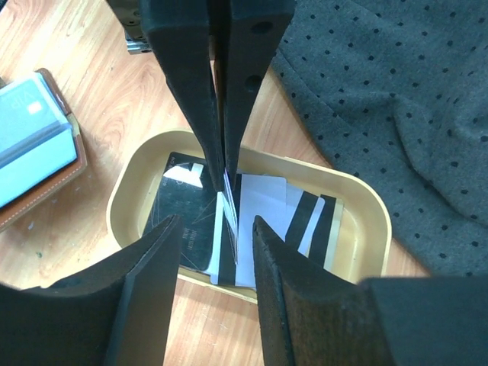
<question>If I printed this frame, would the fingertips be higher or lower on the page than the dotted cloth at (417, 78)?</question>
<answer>In the frame, the fingertips appear lower than the dotted cloth at (417, 78).</answer>
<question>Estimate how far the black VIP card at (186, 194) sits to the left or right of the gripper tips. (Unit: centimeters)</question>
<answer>Should be 2.7 centimeters left.</answer>
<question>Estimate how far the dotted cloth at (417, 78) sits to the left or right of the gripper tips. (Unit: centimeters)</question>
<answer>Should be 16.3 centimeters right.</answer>
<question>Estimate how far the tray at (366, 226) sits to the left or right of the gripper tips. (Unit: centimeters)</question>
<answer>Should be 11.2 centimeters right.</answer>
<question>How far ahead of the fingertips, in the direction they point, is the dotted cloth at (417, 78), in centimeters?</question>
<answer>Estimated 15.8 centimeters.</answer>
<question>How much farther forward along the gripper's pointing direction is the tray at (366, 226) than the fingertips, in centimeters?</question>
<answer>5.4 centimeters.</answer>
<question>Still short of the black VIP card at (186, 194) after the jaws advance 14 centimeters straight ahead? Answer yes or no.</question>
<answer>No.</answer>
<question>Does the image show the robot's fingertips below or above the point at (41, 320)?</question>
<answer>In the image, the robot's fingertips are above the point at (41, 320).</answer>
